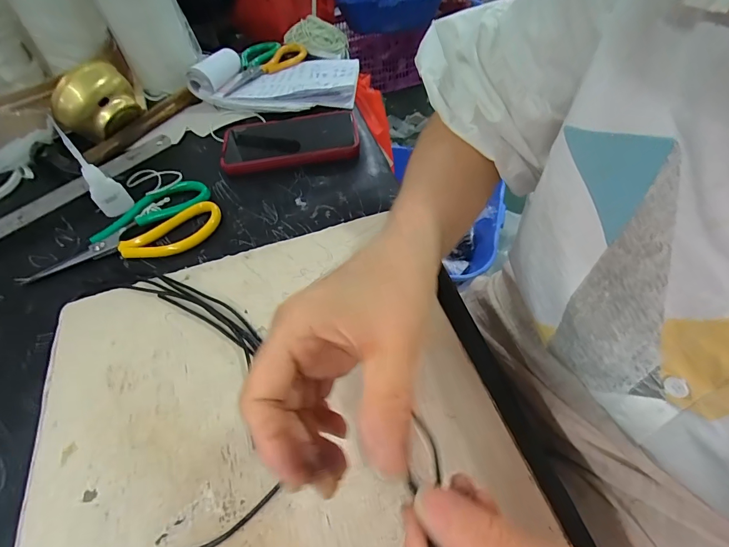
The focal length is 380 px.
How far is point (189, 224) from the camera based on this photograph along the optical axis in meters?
0.409

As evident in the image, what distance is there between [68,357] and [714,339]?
0.428m

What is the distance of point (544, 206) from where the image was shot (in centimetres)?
25.0

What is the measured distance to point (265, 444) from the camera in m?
0.151

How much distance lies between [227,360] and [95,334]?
0.119m

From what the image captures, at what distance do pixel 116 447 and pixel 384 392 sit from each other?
20.9cm

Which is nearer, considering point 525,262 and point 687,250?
point 687,250

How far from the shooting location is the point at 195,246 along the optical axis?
15.17 inches

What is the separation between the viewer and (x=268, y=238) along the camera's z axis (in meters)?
0.389

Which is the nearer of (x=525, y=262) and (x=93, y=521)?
(x=93, y=521)

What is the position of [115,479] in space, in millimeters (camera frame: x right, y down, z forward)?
(-156, 129, 237)

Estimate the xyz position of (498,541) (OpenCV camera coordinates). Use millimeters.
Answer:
(45, 89, 126)

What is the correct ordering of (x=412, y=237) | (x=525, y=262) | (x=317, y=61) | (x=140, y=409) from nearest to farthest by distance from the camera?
(x=412, y=237), (x=140, y=409), (x=525, y=262), (x=317, y=61)

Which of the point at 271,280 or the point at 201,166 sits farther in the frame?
the point at 201,166

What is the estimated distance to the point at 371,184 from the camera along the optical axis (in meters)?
0.414

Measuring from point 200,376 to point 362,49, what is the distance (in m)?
2.140

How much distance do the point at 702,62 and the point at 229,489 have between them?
1.077 ft

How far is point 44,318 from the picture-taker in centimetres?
35.5

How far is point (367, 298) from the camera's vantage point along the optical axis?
16.9 centimetres

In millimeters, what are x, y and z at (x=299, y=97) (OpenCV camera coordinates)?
(-89, -243, 520)

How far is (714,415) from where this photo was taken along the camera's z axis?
21.1 cm

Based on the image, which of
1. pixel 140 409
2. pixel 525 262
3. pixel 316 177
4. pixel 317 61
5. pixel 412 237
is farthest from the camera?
pixel 317 61

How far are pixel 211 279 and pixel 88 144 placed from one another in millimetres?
347
